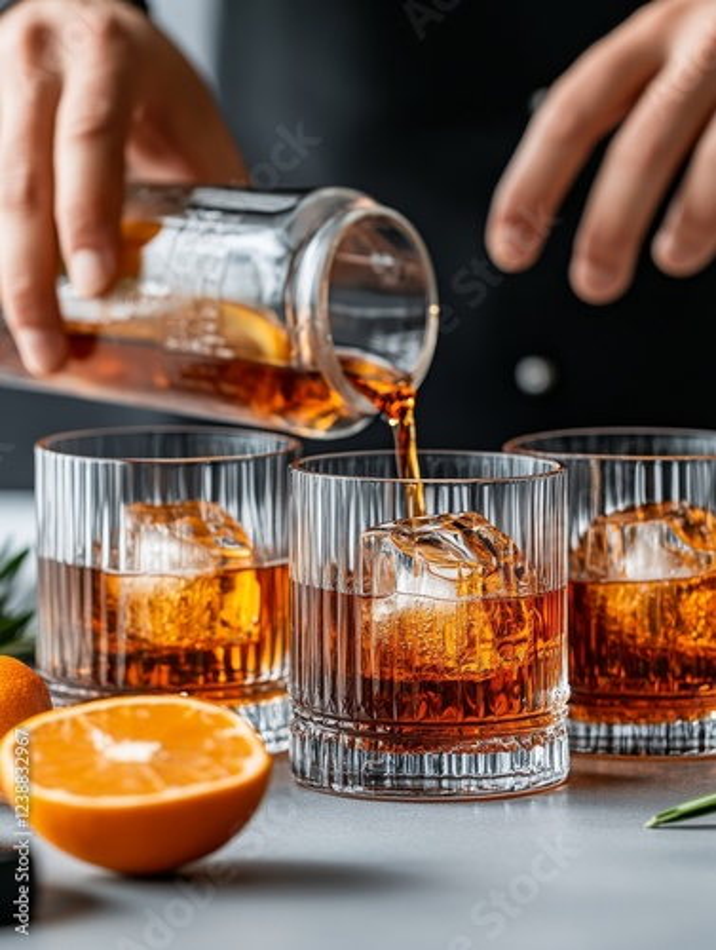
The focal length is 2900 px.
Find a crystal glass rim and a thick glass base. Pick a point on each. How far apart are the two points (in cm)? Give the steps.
Crystal glass rim: pixel (447, 453), depth ≈ 91.1 cm
Thick glass base: pixel (426, 762), depth ≈ 85.5 cm
Difference across the image ≈ 9.2 cm
Depth difference = 91.1 − 85.5 = 5.6 cm
Straight-line distance = √(difference across the image² + depth difference²) = √(9.2² + 5.6²) = 10.8 cm
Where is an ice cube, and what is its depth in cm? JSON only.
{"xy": [443, 599], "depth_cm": 83.9}
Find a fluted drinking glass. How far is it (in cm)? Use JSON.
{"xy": [430, 624], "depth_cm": 83.9}
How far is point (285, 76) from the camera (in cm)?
136.3
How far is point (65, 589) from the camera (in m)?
0.92
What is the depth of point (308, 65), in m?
1.35
